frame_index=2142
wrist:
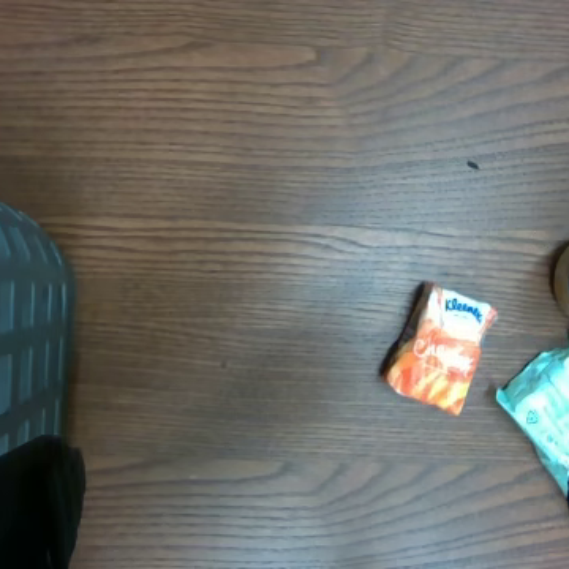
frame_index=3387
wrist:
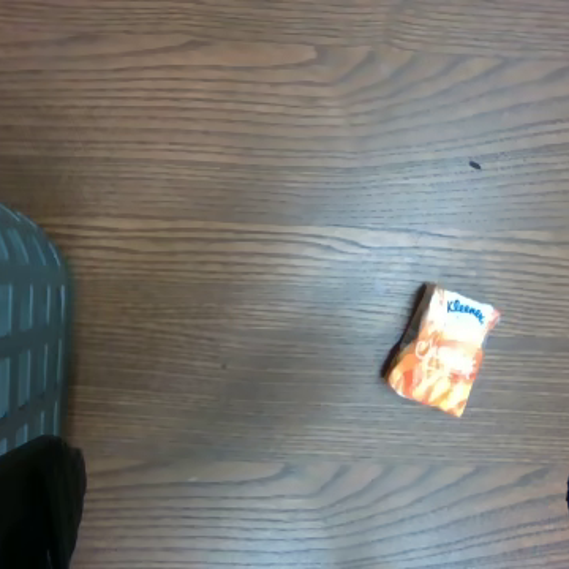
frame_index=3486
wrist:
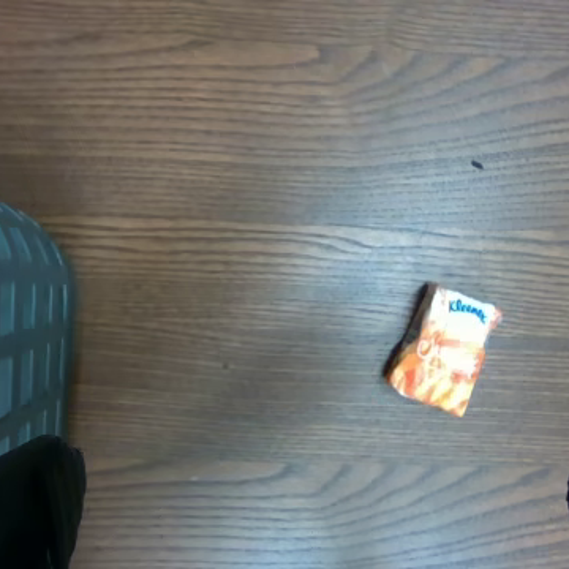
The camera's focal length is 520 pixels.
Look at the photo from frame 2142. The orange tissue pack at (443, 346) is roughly 5.1 cm across.
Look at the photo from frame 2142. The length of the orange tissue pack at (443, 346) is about 7.4 cm.
